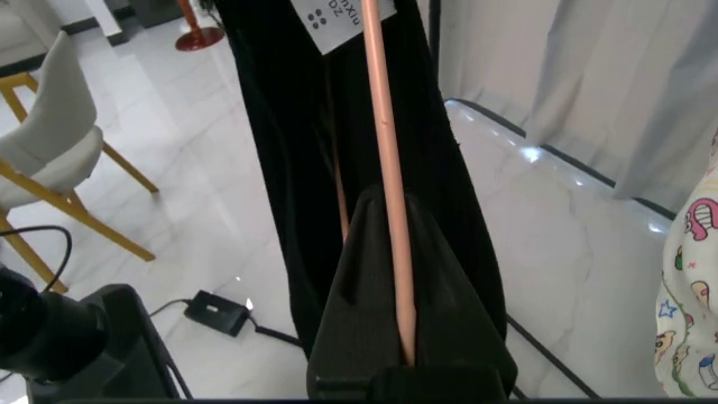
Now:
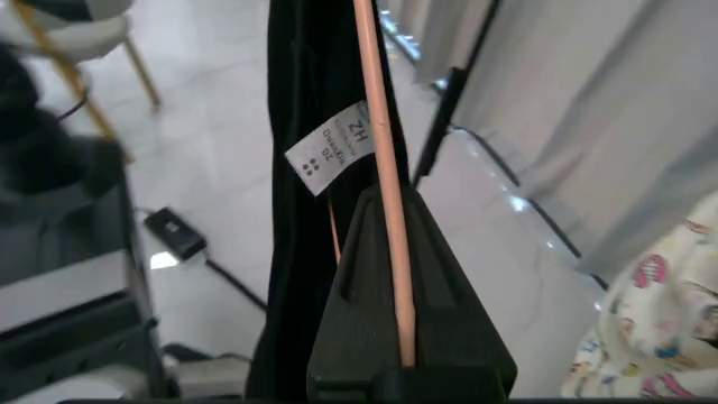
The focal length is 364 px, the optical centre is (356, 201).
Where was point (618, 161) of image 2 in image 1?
[618, 77]
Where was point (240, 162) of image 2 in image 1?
[251, 218]
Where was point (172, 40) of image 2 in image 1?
[146, 125]
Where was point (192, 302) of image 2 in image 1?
[257, 373]
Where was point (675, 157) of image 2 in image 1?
[678, 53]
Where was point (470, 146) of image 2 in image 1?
[463, 113]
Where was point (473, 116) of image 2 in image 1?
[455, 84]
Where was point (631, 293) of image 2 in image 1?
[692, 248]
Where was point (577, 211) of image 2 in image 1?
[594, 140]
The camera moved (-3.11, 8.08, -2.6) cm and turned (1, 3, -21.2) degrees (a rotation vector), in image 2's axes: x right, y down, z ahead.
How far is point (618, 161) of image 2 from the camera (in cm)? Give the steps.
Match in image 1: (618, 77)
Lens distortion: small
With the camera's turn undone = (618, 77) rotated by (-1, -3, 21.2) degrees = (614, 184)
Shift in y = 184 - 161 = 23 px
Pixels from centre = 184 - 201 = -17 px
Depth = (focal length * move down - pixels from centre * move ahead) / shift = (364 * 8.08 - (-17) * (-2.6)) / 23 = (2941.12 - 44.2) / 23 = 2896.92 / 23 = 126.0 cm
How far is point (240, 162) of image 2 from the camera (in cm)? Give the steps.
Match in image 1: (251, 218)
Lens distortion: small
With the camera's turn undone = (251, 218) rotated by (-1, -3, 21.2) degrees = (230, 181)
Shift in y = 181 - 162 = 19 px
Pixels from centre = 181 - 201 = -20 px
Depth = (focal length * move down - pixels from centre * move ahead) / shift = (364 * 8.08 - (-20) * (-2.6)) / 19 = (2941.12 - 52) / 19 = 2889.12 / 19 = 152.1 cm
